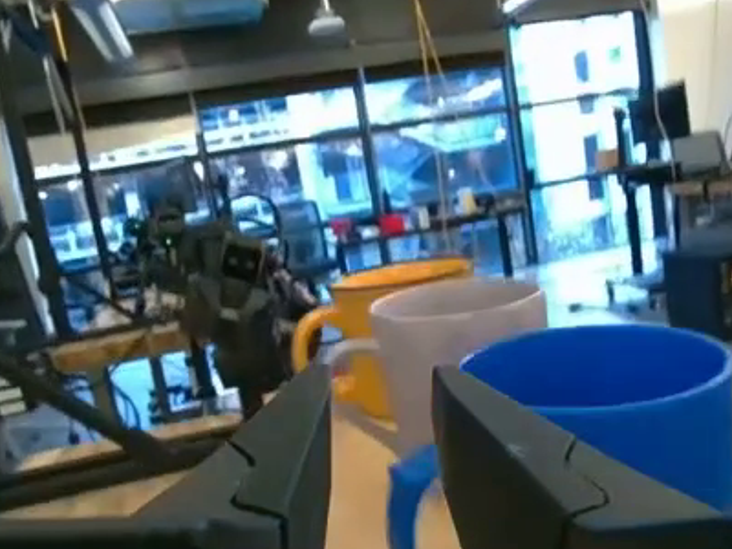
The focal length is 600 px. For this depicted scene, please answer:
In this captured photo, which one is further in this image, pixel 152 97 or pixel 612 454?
pixel 152 97

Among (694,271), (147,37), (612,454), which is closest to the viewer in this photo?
(612,454)

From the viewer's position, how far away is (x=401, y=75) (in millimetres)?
4854

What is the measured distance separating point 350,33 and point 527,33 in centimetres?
142.4

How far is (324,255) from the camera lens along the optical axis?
4.847 metres

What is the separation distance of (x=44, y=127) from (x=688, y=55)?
4.650 meters

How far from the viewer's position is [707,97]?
4268mm

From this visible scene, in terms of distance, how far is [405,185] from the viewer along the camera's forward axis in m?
4.881

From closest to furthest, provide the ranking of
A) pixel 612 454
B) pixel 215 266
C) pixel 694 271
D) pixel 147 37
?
1. pixel 612 454
2. pixel 215 266
3. pixel 694 271
4. pixel 147 37

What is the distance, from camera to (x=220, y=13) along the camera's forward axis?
4472 mm

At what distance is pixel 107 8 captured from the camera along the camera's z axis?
337.9 cm

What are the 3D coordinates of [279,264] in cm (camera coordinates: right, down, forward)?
(-9.7, -1.1, 66.5)

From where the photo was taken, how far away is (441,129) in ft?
16.035

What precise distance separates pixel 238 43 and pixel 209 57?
10.19 inches

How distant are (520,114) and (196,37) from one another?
8.699 ft

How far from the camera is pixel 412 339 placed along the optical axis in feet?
0.891

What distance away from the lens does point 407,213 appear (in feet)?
15.970

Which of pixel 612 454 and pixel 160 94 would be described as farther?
pixel 160 94

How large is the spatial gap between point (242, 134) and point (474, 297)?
467.7 centimetres

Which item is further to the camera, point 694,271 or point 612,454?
point 694,271

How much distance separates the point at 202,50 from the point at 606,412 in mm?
5060

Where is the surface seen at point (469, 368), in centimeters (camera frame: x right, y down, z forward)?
(3.9, 3.6, 23.1)

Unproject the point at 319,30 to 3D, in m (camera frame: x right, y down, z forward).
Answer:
(-0.362, -1.873, 4.608)
